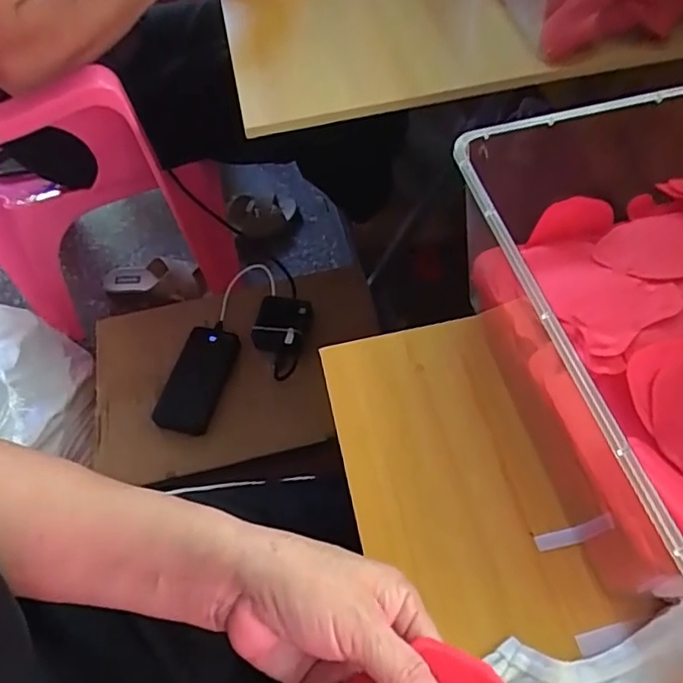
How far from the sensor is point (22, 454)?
1.111 ft

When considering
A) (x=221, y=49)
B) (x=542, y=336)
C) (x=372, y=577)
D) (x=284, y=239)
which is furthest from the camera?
(x=284, y=239)

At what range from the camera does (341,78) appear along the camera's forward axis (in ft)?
2.87

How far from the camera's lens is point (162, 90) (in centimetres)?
95.0

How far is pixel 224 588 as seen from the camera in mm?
279

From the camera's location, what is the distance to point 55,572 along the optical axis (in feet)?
0.98

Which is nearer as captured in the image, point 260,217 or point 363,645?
point 363,645

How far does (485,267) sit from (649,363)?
14.2cm

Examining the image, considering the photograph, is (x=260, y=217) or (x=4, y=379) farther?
(x=260, y=217)

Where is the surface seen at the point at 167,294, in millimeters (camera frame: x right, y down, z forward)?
(-329, -90, 1096)

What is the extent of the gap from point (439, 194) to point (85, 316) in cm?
74.4

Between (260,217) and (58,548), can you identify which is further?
(260,217)

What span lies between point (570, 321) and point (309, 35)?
557mm

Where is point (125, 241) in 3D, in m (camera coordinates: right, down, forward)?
(-0.471, -0.218, 1.265)

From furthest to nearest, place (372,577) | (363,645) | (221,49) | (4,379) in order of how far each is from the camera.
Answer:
(221,49)
(4,379)
(372,577)
(363,645)

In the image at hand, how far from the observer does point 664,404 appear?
36.2 cm

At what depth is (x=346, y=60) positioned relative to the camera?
0.84 meters

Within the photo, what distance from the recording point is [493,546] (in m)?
0.40

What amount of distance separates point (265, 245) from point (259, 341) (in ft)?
1.42

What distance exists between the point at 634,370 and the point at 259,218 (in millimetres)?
976

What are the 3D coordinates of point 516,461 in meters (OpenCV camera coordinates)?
(0.123, 0.084, 0.406)

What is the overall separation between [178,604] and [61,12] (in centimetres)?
55.8

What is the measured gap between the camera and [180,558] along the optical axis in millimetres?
285
